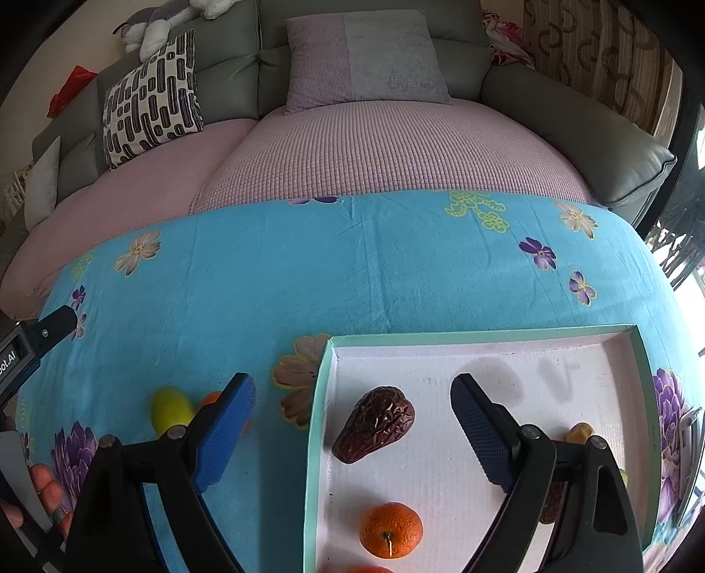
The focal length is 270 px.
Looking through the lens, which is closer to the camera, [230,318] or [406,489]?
[406,489]

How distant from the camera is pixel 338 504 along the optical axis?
13.7 cm

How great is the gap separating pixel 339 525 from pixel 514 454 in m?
0.129

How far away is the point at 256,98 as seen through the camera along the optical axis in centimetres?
64.2

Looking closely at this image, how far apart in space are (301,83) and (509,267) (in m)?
0.620

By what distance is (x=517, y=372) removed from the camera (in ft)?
0.572

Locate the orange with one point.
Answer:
[211,398]

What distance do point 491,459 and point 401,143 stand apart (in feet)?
1.415

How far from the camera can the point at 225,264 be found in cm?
25.6

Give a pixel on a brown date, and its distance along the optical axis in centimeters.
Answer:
[374,423], 14.1 centimeters

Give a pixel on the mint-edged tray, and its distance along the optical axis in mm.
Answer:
[318,440], 141 mm

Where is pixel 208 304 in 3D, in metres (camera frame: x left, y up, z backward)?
(0.136, -0.001, -0.231)

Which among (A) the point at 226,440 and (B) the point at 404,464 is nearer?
(A) the point at 226,440

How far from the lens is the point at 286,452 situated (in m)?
0.161

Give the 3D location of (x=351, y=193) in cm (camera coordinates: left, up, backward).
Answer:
(-0.1, 14.9, -34.5)

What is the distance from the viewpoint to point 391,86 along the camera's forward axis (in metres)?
0.480

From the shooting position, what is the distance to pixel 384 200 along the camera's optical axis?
29.6 cm

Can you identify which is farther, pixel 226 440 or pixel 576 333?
pixel 576 333

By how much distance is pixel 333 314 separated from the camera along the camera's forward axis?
21.9cm

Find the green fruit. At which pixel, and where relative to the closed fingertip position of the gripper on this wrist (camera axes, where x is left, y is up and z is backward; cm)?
(169, 412), offset (13.0, -4.1, -1.9)
